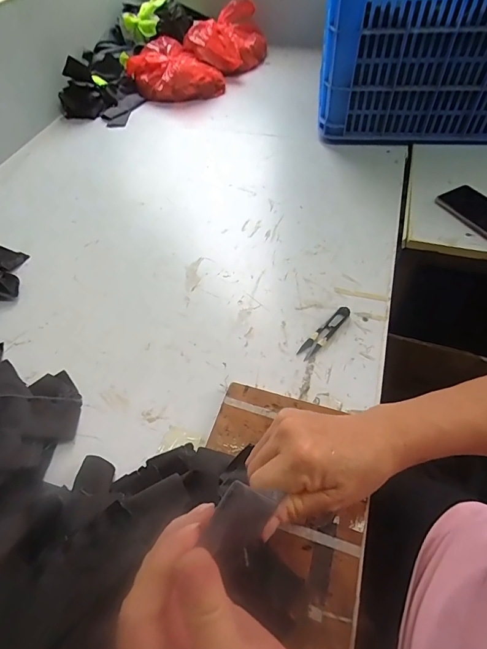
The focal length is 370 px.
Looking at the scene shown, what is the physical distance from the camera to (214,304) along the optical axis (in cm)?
56.0

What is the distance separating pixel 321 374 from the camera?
0.48 m

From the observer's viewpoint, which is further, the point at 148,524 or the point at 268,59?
the point at 268,59

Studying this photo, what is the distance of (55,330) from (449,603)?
56.6cm

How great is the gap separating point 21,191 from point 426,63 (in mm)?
816

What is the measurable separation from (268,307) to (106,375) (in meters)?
0.25

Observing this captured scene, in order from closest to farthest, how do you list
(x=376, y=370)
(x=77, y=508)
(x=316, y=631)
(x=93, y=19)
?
(x=316, y=631) → (x=77, y=508) → (x=376, y=370) → (x=93, y=19)

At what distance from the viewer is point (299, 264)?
599 millimetres

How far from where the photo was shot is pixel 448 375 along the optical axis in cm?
82.0

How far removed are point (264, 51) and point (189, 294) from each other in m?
0.92

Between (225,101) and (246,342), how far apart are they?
784 mm

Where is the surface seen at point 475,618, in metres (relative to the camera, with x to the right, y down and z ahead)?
(0.176, 0.223, 0.282)

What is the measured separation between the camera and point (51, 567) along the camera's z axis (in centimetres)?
31.2

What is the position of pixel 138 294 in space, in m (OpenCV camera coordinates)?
(-0.166, -0.047, 0.586)

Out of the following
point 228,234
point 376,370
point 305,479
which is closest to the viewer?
point 305,479

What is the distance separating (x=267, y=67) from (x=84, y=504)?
119.5 cm

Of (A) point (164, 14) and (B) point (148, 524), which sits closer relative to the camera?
(B) point (148, 524)

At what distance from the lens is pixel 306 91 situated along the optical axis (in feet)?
3.40

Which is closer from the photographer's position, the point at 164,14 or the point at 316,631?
the point at 316,631

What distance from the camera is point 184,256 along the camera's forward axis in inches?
25.04

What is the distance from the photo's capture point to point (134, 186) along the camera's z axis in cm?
76.7

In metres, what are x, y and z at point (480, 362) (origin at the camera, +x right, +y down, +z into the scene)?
(0.505, 0.082, 0.791)

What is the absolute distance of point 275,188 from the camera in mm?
725
